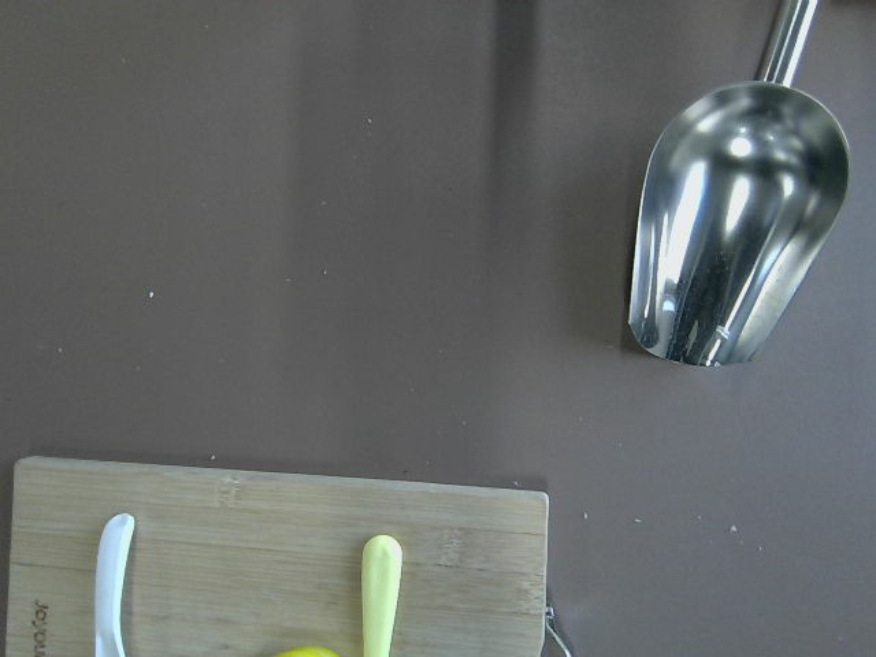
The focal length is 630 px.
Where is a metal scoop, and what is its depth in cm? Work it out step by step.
Location: (746, 178)
Opposite edges: (658, 139), (831, 226)
Apparent size = sqrt((831 - 658)^2 + (226 - 139)^2) = 194 px
True size: about 9.6 cm
Depth = focal length * true size / apparent size = 630 * 9.6 / 194 = 31.2 cm
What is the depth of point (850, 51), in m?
0.349
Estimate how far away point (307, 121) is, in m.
0.388
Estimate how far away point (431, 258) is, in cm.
37.6
